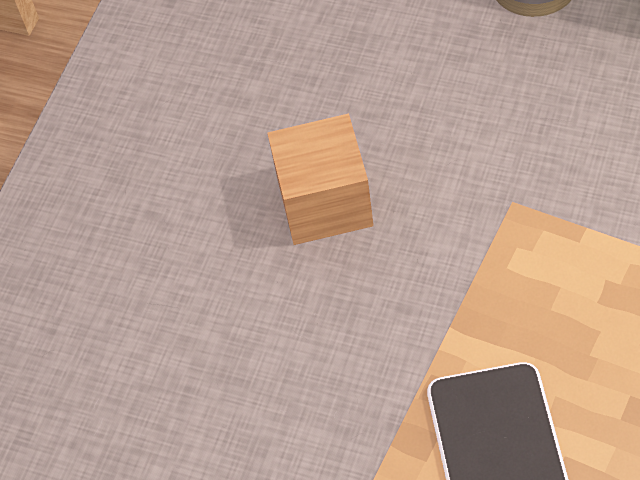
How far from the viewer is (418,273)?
994 mm

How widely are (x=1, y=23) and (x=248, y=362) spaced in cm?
144.3

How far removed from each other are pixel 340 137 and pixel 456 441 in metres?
0.23

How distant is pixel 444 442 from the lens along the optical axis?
2.996 feet

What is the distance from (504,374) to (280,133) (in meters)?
0.23

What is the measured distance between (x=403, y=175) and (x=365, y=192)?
67 millimetres

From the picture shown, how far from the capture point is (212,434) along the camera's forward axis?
3.097 ft

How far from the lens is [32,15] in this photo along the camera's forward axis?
226.7cm

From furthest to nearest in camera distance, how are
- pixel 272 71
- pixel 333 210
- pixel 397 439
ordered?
pixel 272 71 → pixel 333 210 → pixel 397 439

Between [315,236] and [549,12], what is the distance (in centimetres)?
26.7

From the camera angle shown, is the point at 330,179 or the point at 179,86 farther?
the point at 179,86

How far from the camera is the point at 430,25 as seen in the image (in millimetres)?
1111

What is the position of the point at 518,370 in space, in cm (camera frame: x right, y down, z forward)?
(13.0, 8.6, 93.5)

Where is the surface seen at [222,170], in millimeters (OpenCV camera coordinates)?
(-72, -52, 1057)

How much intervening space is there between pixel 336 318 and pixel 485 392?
4.68 inches

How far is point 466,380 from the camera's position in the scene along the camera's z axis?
0.94 meters

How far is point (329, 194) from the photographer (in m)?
0.97

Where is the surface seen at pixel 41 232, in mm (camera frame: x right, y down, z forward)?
(-204, -5, 1043)

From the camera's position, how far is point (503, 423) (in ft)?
3.01

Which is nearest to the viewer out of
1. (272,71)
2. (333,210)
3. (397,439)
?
(397,439)

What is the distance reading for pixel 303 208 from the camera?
980 mm

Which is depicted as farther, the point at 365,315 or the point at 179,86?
the point at 179,86

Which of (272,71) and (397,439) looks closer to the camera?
(397,439)
